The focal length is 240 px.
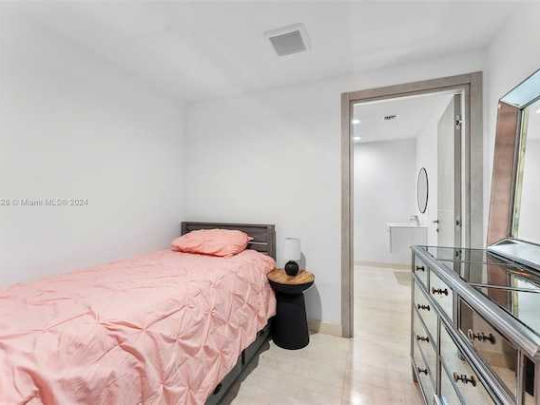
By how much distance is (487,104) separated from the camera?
188cm

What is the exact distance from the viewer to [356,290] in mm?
3450

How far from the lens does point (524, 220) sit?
1360mm

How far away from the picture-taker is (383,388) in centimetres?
165

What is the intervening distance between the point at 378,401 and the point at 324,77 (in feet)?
8.63

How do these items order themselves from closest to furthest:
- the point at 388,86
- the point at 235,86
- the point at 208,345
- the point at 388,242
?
the point at 208,345 < the point at 388,86 < the point at 235,86 < the point at 388,242

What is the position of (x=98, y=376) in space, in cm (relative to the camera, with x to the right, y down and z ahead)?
(-59, 59, 82)

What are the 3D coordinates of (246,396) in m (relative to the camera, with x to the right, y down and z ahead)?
(-0.15, 1.25, 1.56)

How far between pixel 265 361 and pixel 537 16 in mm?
2776

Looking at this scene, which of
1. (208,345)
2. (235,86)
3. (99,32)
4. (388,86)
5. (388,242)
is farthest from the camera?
(388,242)

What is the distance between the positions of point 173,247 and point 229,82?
178 cm

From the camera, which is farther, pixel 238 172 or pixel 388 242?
pixel 388 242

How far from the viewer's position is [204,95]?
9.20ft

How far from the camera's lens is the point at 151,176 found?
254 cm

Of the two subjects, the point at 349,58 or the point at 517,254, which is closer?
the point at 517,254

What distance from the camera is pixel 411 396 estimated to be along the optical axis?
1.57 metres

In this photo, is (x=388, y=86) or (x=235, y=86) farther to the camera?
(x=235, y=86)

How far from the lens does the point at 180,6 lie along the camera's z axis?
1526mm

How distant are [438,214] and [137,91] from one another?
11.2 ft

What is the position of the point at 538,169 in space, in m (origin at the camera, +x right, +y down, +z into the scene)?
(1.41, -0.17, 1.28)

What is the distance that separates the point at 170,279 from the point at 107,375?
670mm

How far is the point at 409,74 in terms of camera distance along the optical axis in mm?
2122

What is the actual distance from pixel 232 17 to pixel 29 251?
80.6 inches
